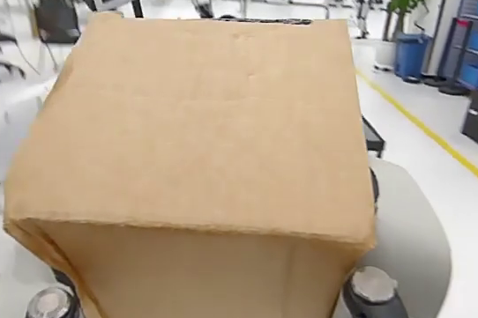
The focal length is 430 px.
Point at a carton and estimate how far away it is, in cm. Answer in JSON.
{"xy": [193, 157], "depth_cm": 9.3}
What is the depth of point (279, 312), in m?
0.107
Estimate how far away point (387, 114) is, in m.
4.232
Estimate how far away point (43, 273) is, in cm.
9.8
